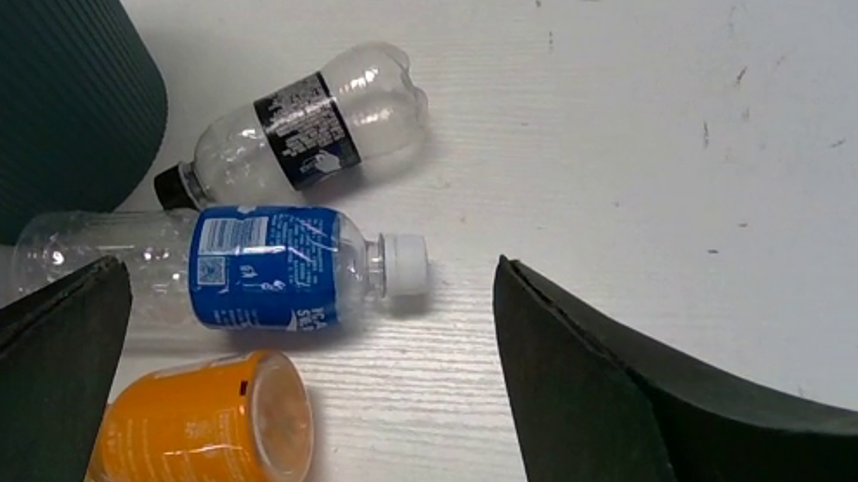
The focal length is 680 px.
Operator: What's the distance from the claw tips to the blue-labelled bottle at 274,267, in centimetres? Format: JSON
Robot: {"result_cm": 17.2}
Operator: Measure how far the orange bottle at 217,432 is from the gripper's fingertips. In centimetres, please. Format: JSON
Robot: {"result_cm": 15.9}
